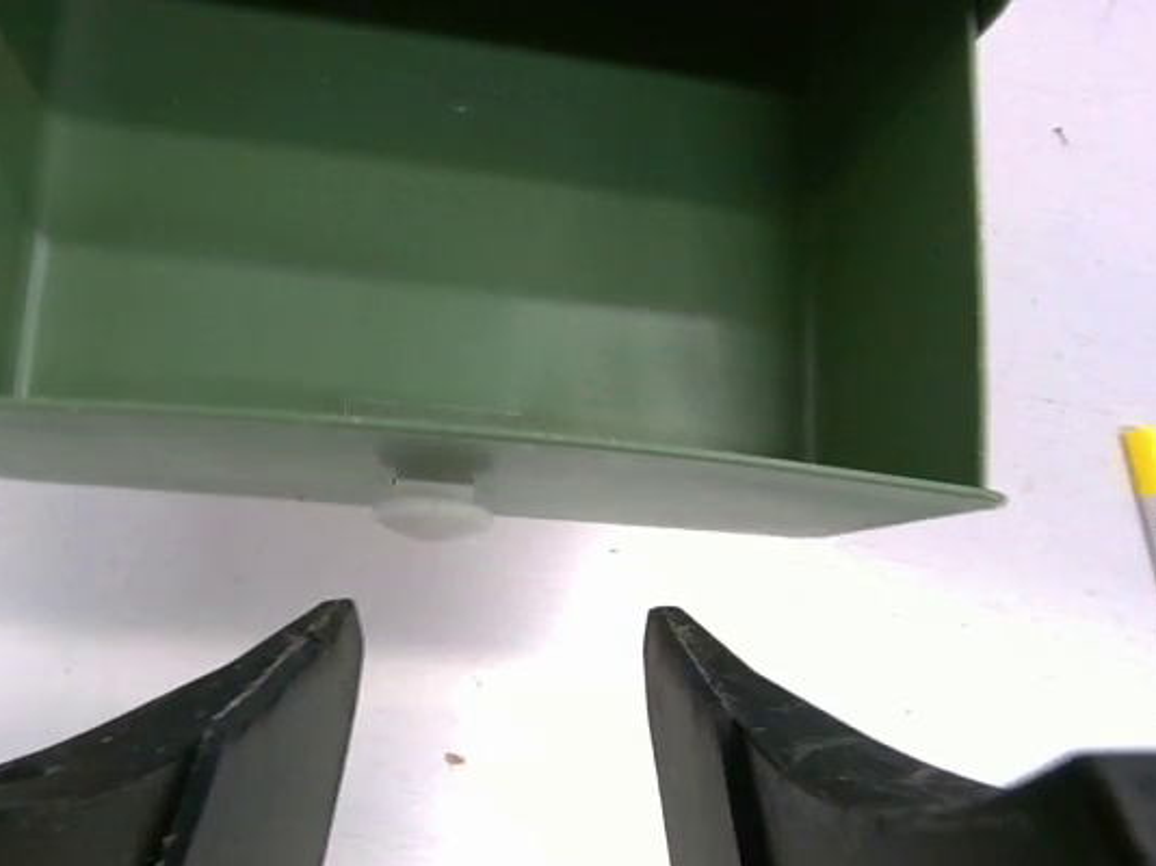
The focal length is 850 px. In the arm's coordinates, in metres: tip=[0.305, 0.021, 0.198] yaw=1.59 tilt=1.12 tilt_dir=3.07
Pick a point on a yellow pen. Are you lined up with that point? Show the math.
Yellow pen: at (1154, 477)
Where the gripper would land, going straight down: (439, 677)
Gap right in the image ≈ 0.315 m
Gap up in the image ≈ 0.088 m
Image right, in the arm's axes = (cos(yaw), sin(yaw)) = (cos(1.59), sin(1.59)) = (-0.019, 1.000)
Image up, in the arm's axes = (-sin(yaw), cos(yaw)) = (-1.000, -0.019)
Move = gap right * image right + gap up * image up = 0.315 * (-0.019, 1.000) + 0.088 * (-1.000, -0.019) = (-0.094, 0.313) m
Target = tip + move = (0.305, 0.021) + (-0.094, 0.313) = (0.211, 0.334) m
Length of the move = sqrt((-0.094)^2 + 0.313^2) = 0.327 m
Lined up (within 0.02 m)? 0.327 >= 0.02, so no
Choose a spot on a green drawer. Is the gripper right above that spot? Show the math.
Green drawer: at (561, 260)
Where the gripper would land, going straight down: (439, 677)
Gap right in the image ≈ 0.018 m
Gap up in the image ≈ 0.088 m
Image right, in the arm's axes = (cos(yaw), sin(yaw)) = (cos(1.59), sin(1.59)) = (-0.019, 1.000)
Image up, in the arm's axes = (-sin(yaw), cos(yaw)) = (-1.000, -0.019)
Move = gap right * image right + gap up * image up = 0.018 * (-0.019, 1.000) + 0.088 * (-1.000, -0.019) = (-0.088, 0.016) m
Target = tip + move = (0.305, 0.021) + (-0.088, 0.016) = (0.217, 0.037) m
Length of the move = sqrt((-0.088)^2 + 0.016^2) = 0.089 m
Lined up (within 0.02 m)? 0.089 >= 0.02, so no
